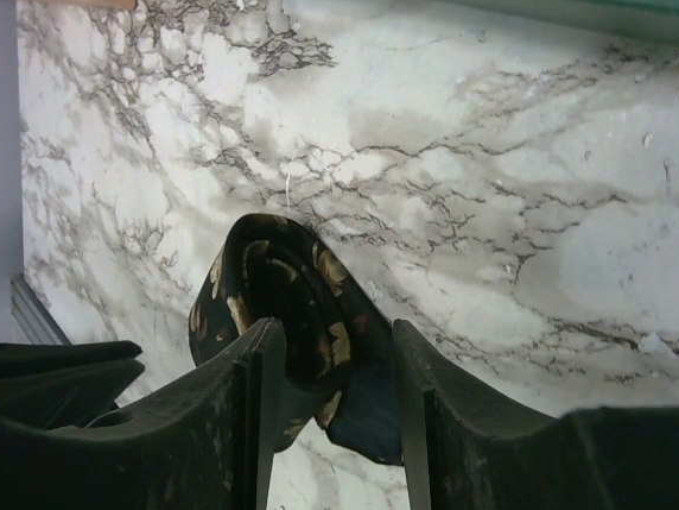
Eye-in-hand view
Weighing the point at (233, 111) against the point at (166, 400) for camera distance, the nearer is the point at (166, 400).
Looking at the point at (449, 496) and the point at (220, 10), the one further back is the point at (220, 10).
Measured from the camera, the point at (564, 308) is 0.174m away.
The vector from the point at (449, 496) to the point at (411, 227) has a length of 0.166m.
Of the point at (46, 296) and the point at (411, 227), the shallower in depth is the point at (411, 227).
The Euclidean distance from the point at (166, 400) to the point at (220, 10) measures 0.287m.
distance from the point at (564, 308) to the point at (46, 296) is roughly 0.662m
